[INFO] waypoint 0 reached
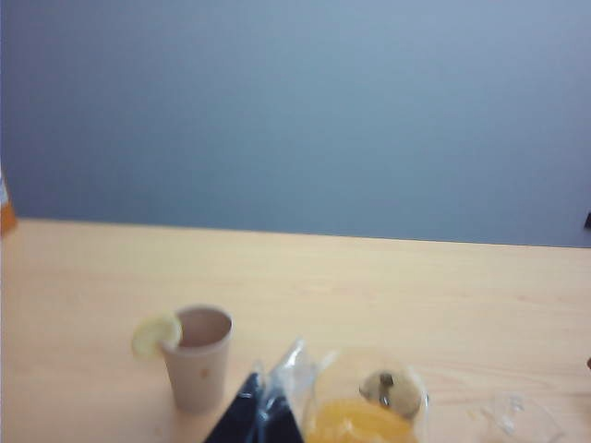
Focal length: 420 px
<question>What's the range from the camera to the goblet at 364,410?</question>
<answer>11.0 inches</answer>
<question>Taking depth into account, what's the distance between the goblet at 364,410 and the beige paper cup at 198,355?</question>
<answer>7.5 inches</answer>
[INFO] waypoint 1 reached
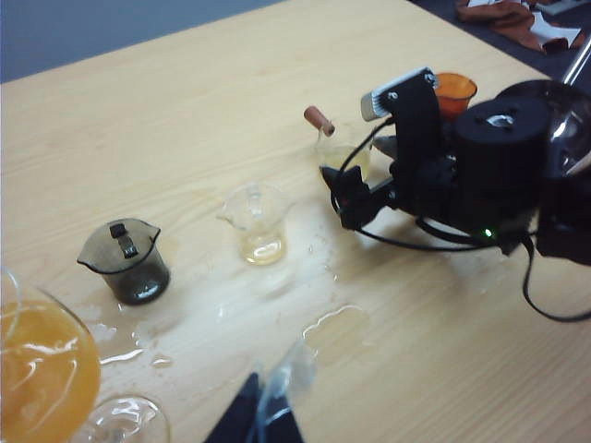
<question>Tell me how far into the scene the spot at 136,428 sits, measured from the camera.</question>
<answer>12.5 inches</answer>
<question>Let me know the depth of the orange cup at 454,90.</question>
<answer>20.0 inches</answer>
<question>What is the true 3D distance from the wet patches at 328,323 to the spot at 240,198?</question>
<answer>7.0 inches</answer>
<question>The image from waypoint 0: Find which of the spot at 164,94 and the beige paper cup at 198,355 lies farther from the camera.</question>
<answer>the spot at 164,94</answer>
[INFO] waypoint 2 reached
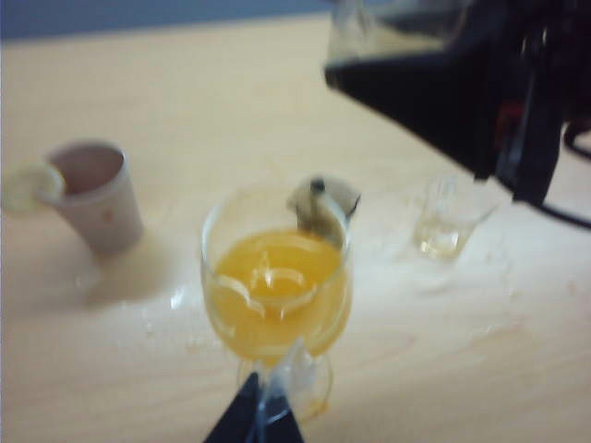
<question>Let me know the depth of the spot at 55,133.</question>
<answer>20.2 inches</answer>
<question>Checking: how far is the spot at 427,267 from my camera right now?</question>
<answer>16.0 inches</answer>
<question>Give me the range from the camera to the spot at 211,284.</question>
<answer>8.0 inches</answer>
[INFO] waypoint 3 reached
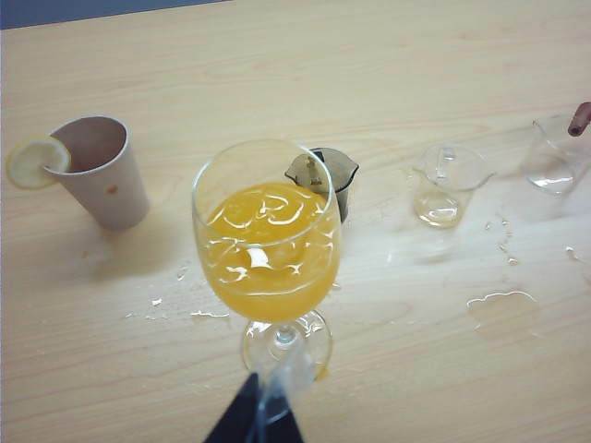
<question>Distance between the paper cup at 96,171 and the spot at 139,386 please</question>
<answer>7.0 inches</answer>
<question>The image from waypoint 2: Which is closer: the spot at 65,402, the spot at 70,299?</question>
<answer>the spot at 65,402</answer>
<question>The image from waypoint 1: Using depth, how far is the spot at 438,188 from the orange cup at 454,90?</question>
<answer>9.2 inches</answer>
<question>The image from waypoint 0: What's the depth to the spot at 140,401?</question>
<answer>18.1 inches</answer>
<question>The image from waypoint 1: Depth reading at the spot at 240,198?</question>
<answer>18.6 inches</answer>
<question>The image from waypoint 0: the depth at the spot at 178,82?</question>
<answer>55.1 inches</answer>
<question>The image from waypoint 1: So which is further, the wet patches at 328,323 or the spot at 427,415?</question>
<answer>the wet patches at 328,323</answer>
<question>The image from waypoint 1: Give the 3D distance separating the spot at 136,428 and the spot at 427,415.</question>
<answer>8.7 inches</answer>
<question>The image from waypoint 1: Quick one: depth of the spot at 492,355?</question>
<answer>13.9 inches</answer>
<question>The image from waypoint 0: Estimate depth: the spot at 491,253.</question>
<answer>32.0 inches</answer>
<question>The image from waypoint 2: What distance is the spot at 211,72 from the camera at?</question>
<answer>23.7 inches</answer>
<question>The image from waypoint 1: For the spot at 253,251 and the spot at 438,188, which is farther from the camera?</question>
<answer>the spot at 253,251</answer>
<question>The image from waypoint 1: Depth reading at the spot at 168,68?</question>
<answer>25.5 inches</answer>
